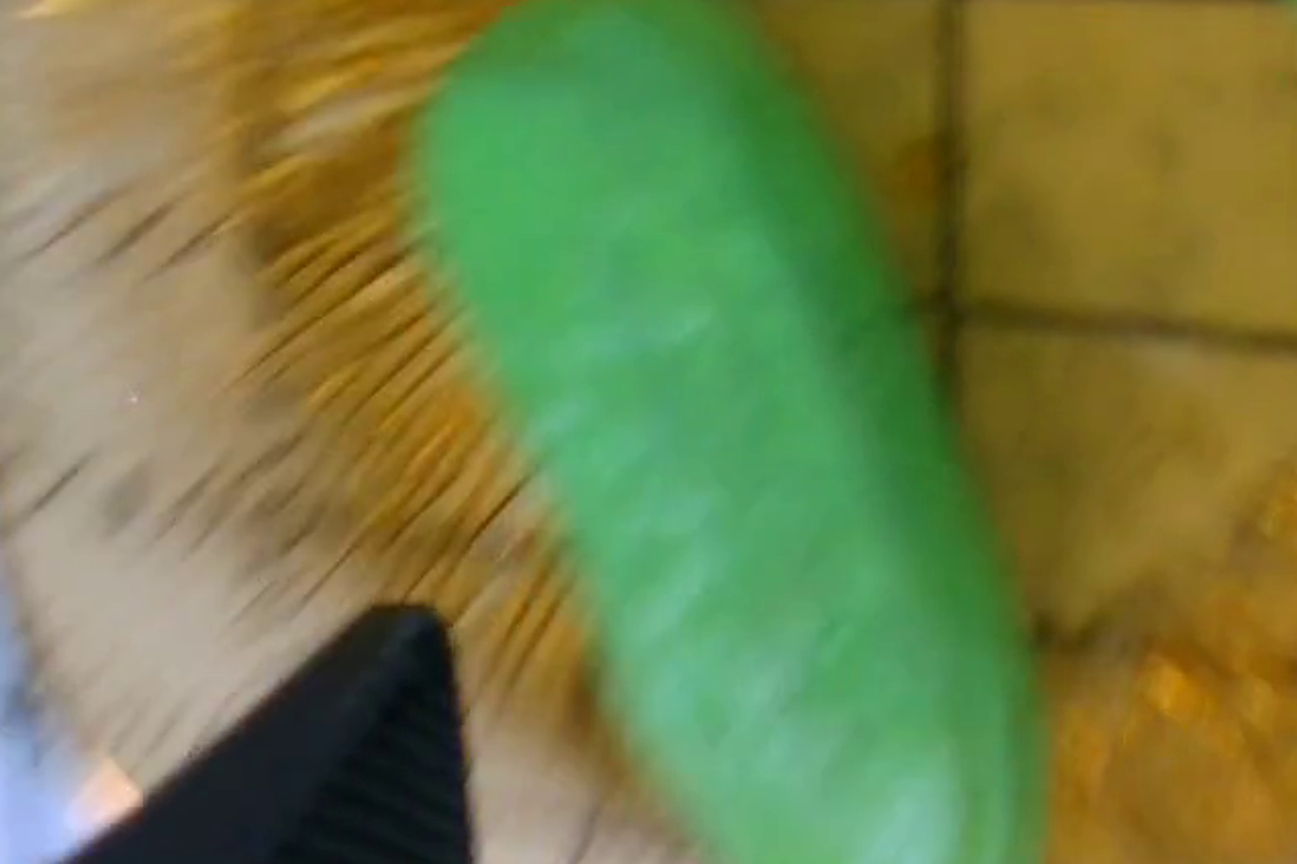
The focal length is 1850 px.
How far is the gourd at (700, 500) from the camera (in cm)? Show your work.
Real size ≈ 4.3 cm
Edges: (568, 554), (944, 403)
Apparent size = √((944 − 568)² + (554 − 403)²) = 405 px
Distance from the camera = focal length × real size / apparent size = 1850 × 4.3 / 405 = 19.6 cm
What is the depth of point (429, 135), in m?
0.20
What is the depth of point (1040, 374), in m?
0.22
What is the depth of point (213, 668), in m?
0.27
